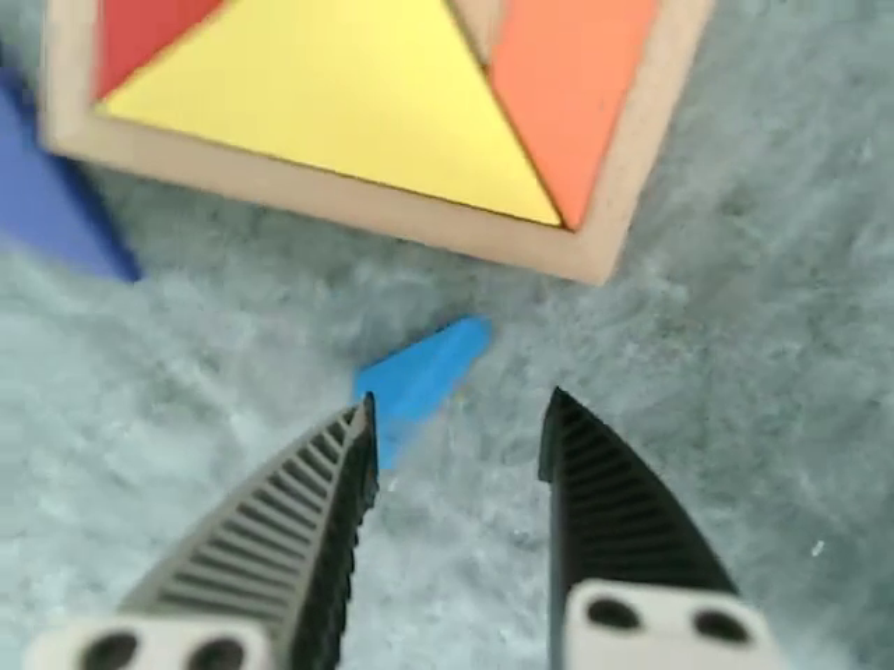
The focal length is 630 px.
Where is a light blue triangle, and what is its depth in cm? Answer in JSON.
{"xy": [421, 377], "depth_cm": 14.6}
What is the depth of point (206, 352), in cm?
15.5
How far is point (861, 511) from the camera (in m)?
0.156
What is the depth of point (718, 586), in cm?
7.9
